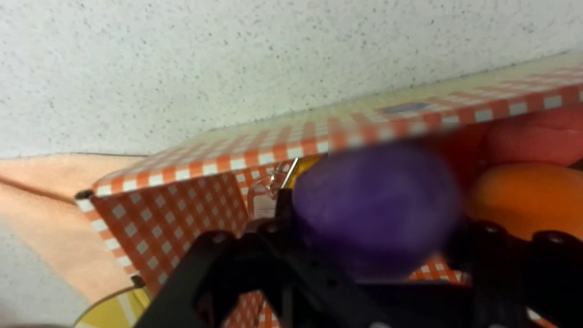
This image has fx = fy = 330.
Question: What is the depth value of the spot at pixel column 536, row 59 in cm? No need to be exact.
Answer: 20 centimeters.

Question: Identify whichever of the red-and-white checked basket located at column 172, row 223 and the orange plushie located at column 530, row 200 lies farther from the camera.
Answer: The red-and-white checked basket.

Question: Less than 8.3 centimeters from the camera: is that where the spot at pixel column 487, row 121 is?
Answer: No.

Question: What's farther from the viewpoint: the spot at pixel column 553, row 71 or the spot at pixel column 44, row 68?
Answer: The spot at pixel column 44, row 68.

